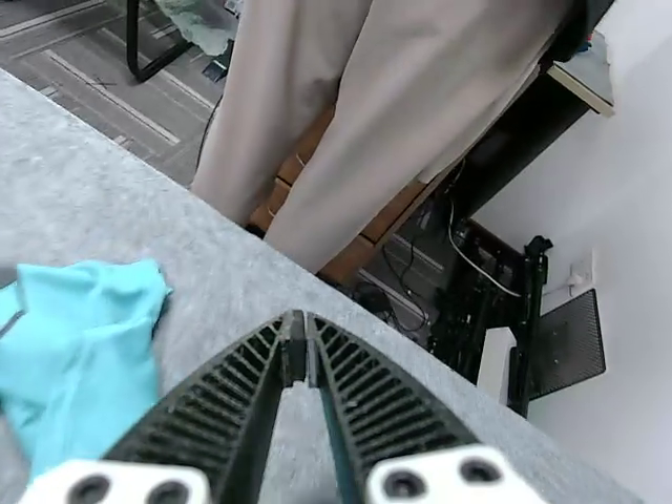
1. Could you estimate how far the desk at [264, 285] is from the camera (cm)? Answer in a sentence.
Along the camera's viewing axis, the desk at [264, 285] is 41.9 cm out.
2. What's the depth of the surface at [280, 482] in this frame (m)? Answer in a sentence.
The distance from the camera to the surface at [280, 482] is 0.327 m.
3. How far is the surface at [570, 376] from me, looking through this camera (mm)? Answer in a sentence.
The distance between the lens and the surface at [570, 376] is 1104 mm.
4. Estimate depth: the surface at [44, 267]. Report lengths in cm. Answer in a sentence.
Relative to the camera, the surface at [44, 267] sits at a depth of 35.0 cm.
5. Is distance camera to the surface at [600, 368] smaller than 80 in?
yes
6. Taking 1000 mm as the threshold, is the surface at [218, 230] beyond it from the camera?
no
